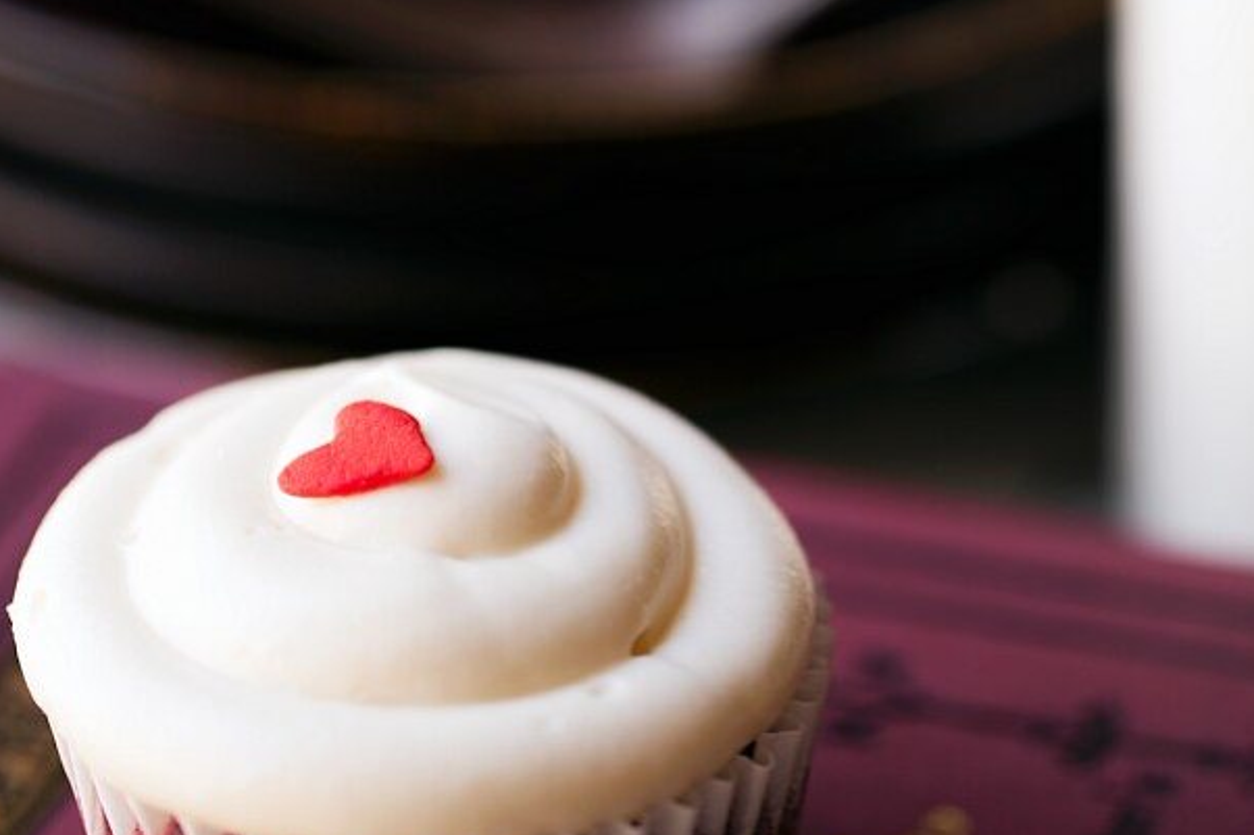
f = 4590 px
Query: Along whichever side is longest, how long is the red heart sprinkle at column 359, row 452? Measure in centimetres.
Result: 1.3
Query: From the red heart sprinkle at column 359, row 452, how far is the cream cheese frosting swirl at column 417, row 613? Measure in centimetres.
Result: 1.8
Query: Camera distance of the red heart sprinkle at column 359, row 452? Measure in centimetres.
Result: 40.5
